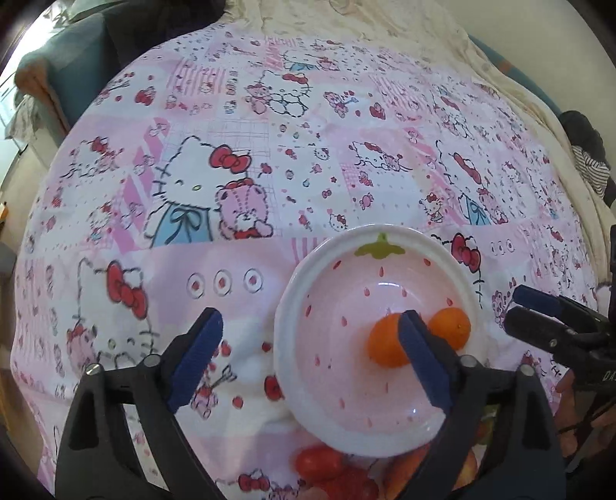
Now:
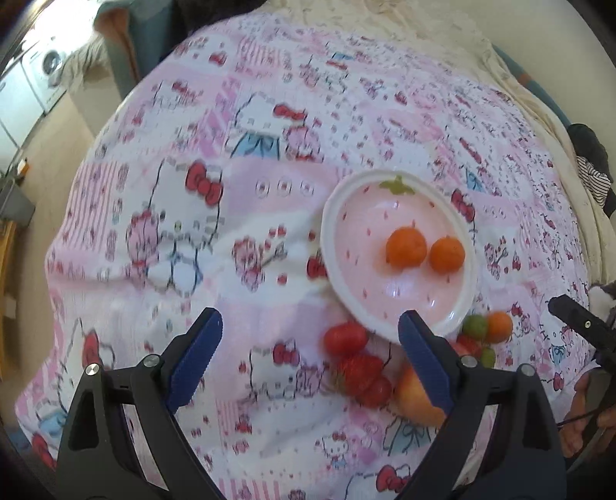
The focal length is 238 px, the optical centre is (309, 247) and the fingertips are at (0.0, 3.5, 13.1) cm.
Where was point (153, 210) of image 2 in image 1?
[84, 324]
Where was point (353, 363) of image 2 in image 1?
[331, 487]
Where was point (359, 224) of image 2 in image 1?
[330, 313]
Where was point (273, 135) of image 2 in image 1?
[201, 206]
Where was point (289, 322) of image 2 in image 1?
[251, 453]
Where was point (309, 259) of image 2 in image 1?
[266, 378]
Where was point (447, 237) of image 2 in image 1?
[448, 307]
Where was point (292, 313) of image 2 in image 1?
[253, 444]
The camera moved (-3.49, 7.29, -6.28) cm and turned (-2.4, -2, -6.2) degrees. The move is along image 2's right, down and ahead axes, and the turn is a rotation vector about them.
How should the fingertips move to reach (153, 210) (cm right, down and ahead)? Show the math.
Same point in image 1: (84, 324)
Lens distortion: too large to triangulate
Estimated depth ≈ 18.9 cm
Right of the camera ≈ -14.9 cm
Down from the camera ≈ -3.5 cm
Offset = (right, down, depth) − fingertips = (-14.9, -3.5, 18.9) − (0.0, 3.5, 13.1) = (-14.9, -7.0, 5.8) cm
Would closing now pinch that exact spot? no
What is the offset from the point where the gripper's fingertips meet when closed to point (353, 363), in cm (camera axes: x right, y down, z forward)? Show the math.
Same point in image 1: (331, 487)
Lens distortion: too large to triangulate
Estimated depth ≈ 16.8 cm
Right of the camera ≈ 3.5 cm
Down from the camera ≈ 9.1 cm
Offset = (right, down, depth) − fingertips = (3.5, 9.1, 16.8) − (0.0, 3.5, 13.1) = (3.5, 5.6, 3.7) cm
Would closing now pinch that exact spot? no
